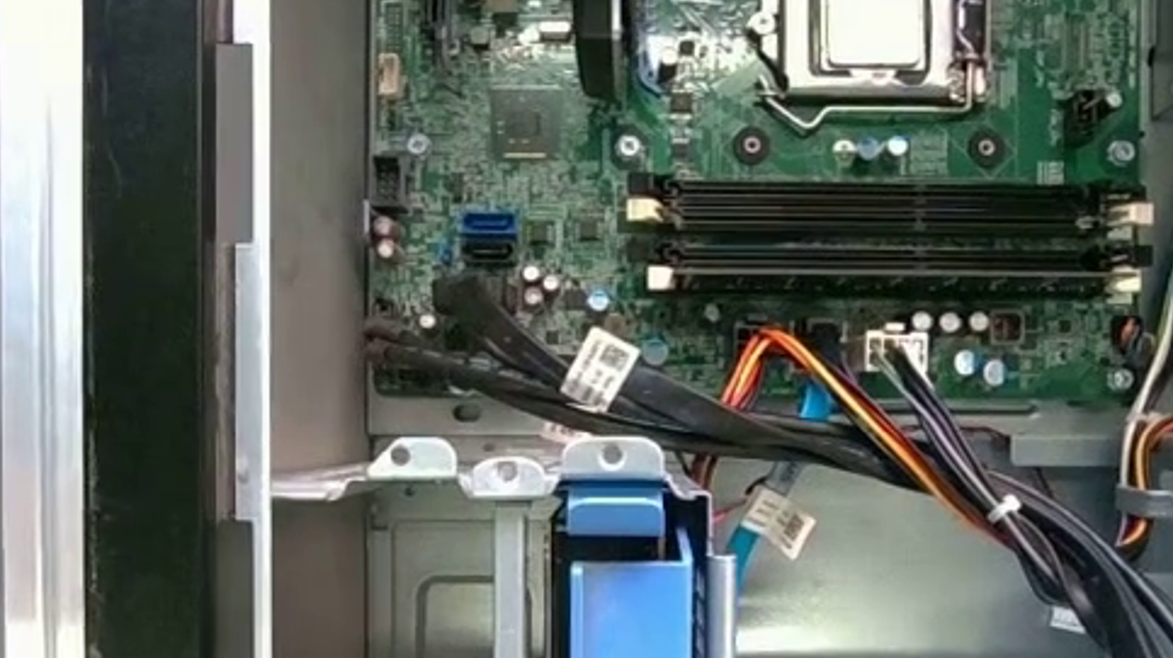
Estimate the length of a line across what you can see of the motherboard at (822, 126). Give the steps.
True span ≈ 24.5 cm
Edge pixels: (370, 126), (1140, 126)
Apparent span = 1140 − 370 = 770 px
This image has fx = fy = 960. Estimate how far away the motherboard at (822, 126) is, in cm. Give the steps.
Distance from the camera = focal length × true span ÷ apparent span = 960 × 24.5 ÷ 770 = 30.5 cm
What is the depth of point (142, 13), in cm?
14.4
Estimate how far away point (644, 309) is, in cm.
30.3
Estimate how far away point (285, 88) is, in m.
0.226
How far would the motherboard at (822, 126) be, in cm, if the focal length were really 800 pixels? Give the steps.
Distance from the camera = focal length × true span ÷ apparent span = 800 × 24.5 ÷ 770 = 25.5 cm
